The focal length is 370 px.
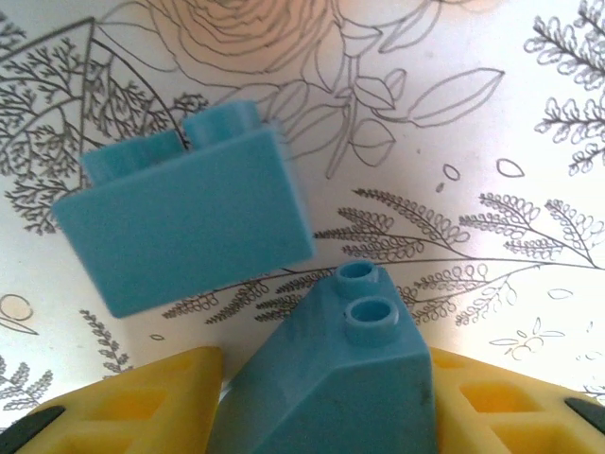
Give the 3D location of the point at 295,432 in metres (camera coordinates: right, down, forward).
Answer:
(-0.002, 0.038, 0.067)

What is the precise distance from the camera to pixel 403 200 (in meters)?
0.083

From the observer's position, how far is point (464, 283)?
9.0 cm

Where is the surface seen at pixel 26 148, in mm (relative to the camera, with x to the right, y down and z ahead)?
(-58, -17, 76)

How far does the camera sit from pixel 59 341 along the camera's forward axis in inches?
3.58

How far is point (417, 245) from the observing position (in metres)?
0.086

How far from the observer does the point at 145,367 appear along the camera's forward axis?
0.079 meters

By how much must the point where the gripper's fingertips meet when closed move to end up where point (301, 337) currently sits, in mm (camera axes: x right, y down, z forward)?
(-3, -11, -15)

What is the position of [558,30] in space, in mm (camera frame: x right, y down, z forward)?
(50, -39, 72)

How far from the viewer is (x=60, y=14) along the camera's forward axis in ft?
0.224

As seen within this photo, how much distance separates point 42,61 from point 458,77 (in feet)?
0.270

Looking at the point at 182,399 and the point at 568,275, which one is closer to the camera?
the point at 182,399

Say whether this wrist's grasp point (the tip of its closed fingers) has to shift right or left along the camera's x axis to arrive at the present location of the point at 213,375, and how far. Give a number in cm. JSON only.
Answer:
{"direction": "left", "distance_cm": 2.3}

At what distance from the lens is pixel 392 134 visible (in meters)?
0.078

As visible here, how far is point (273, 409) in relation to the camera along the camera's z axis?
7.1 cm

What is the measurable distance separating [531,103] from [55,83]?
97 millimetres

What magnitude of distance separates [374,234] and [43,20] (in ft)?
0.257

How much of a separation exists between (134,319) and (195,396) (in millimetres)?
29

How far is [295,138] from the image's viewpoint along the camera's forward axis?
77 mm

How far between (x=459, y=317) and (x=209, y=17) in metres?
0.088

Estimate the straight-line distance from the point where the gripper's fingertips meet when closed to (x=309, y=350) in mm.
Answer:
24

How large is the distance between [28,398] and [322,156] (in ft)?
0.325

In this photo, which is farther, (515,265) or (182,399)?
(515,265)
